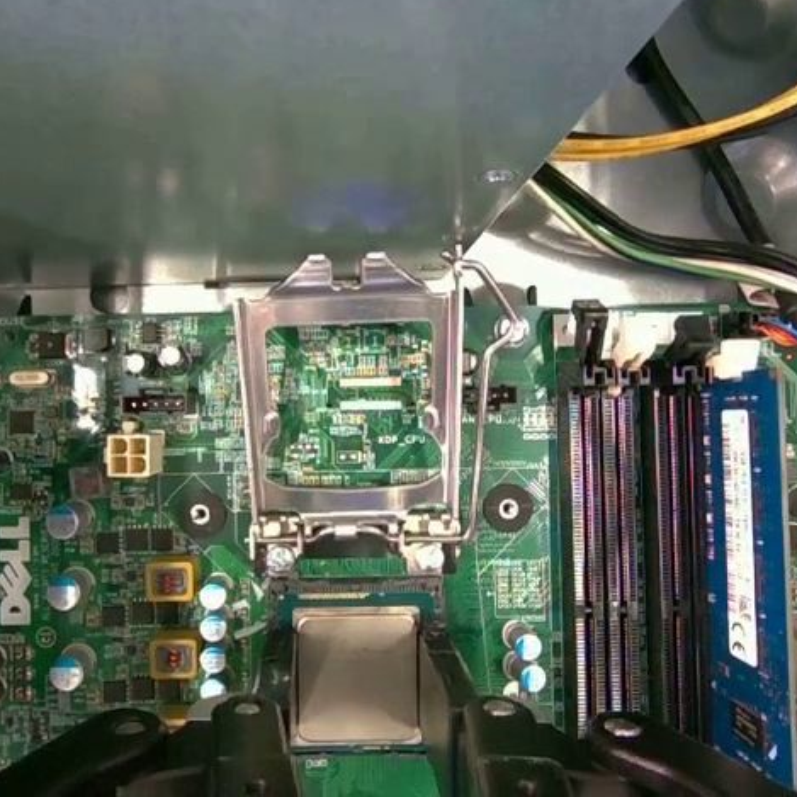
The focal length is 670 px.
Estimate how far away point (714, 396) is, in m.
0.152
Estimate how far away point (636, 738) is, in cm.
10.1
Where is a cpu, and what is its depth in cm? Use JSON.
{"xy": [356, 673], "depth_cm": 15.7}
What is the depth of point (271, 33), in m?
0.061
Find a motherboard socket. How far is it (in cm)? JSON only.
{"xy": [354, 585], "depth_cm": 15.9}
